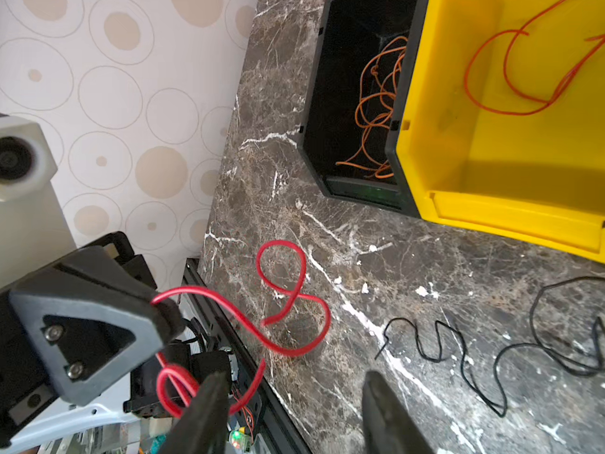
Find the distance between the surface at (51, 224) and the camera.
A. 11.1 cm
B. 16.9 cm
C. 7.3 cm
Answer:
B. 16.9 cm
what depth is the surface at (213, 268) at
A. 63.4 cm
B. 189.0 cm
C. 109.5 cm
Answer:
A. 63.4 cm
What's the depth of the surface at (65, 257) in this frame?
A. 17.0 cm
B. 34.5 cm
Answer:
A. 17.0 cm
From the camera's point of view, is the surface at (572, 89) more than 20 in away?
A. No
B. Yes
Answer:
A. No
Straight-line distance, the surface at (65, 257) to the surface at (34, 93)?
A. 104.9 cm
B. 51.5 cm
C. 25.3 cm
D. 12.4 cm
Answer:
B. 51.5 cm
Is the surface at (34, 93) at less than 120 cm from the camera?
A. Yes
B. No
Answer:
A. Yes
